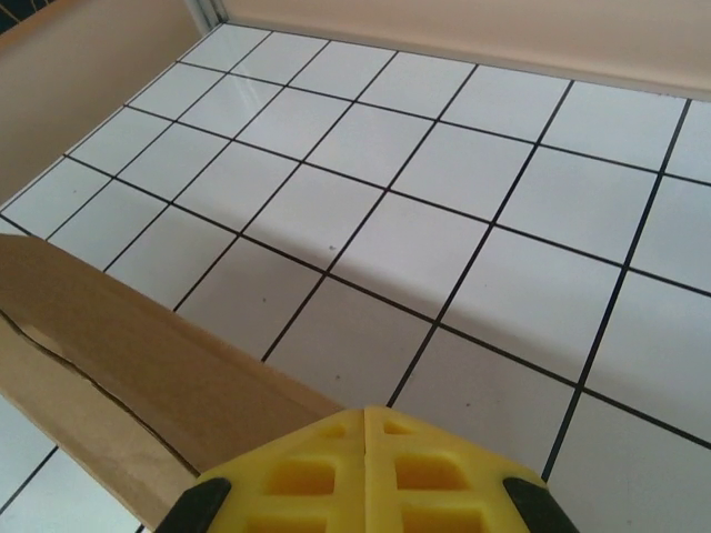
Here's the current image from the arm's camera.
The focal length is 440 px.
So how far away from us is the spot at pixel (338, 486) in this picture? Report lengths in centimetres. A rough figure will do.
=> 6 cm
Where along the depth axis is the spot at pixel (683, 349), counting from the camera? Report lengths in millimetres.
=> 275 mm
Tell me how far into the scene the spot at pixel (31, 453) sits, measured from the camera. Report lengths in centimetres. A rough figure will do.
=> 32 cm
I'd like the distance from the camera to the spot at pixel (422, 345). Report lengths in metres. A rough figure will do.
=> 0.31 m
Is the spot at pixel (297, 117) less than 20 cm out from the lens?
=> no
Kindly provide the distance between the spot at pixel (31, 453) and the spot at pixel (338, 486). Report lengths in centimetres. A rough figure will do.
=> 37 cm
